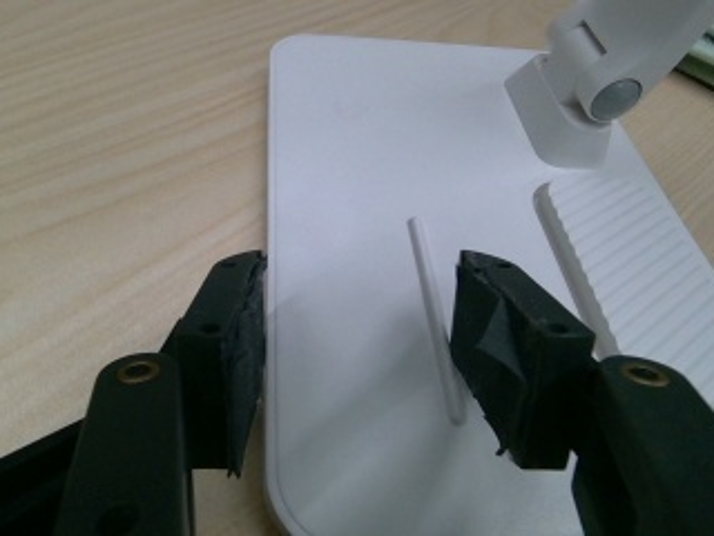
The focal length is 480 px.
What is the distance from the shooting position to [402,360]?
9.8 centimetres

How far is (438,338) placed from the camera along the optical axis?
0.333 ft

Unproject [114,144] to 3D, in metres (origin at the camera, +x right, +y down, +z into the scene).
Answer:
(-0.076, -0.039, 0.146)

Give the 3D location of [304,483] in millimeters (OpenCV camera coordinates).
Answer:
(-9, 37, 82)

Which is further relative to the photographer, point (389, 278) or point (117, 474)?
point (389, 278)

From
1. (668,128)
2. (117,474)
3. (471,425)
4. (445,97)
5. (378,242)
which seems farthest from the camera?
(668,128)

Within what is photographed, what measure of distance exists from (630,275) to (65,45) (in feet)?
0.654

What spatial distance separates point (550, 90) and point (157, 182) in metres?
0.124

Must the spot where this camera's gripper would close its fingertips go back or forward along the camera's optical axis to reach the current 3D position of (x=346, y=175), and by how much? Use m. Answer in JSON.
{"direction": "forward", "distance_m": 0.018}

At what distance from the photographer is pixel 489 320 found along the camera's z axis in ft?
0.283

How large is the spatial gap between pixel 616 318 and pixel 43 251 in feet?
0.465

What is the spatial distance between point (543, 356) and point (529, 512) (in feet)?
0.112

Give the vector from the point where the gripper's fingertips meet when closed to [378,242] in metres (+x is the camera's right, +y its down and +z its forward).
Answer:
(0.003, -0.013, 0.002)

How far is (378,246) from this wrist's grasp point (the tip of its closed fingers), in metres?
0.012

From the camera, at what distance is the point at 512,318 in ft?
0.265

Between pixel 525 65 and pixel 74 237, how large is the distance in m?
0.152

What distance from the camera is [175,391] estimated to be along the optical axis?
0.199 ft

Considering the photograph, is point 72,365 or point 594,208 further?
point 594,208

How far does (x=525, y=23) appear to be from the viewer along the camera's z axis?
0.809ft

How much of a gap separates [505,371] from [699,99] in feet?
0.734

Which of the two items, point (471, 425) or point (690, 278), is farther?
point (690, 278)

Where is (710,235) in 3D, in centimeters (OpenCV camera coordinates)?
(12.1, -1.1, 17.4)

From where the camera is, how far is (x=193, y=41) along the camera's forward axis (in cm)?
18.6

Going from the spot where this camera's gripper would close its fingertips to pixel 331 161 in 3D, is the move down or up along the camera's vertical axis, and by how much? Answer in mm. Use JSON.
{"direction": "up", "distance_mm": 36}

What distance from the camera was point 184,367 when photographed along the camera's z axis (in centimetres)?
6.9

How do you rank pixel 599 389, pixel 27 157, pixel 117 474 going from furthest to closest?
pixel 27 157, pixel 599 389, pixel 117 474

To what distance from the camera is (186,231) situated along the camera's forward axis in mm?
133
